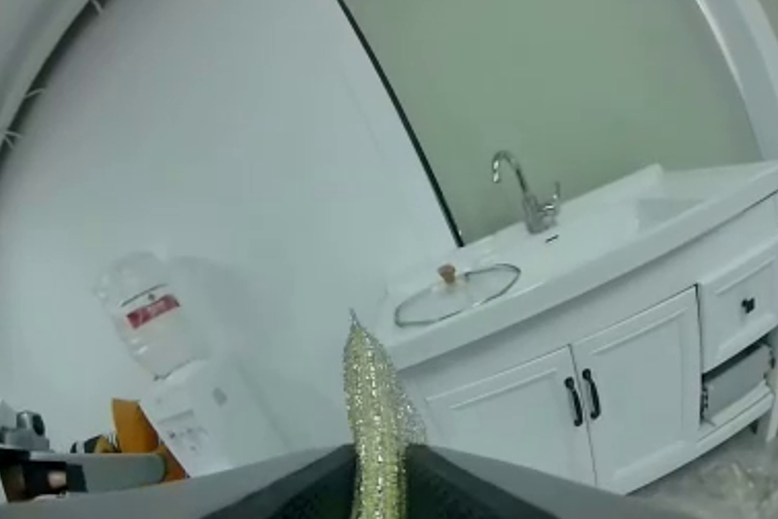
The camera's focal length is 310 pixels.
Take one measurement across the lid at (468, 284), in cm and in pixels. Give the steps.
Physical span ≈ 31.3 cm
Edges: (396, 314), (512, 266)
Span in pixels = √((512 - 396)² + (314 - 266)²) = 126 px
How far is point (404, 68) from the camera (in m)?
0.982
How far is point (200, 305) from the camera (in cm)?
118.8
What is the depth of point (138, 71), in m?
0.960
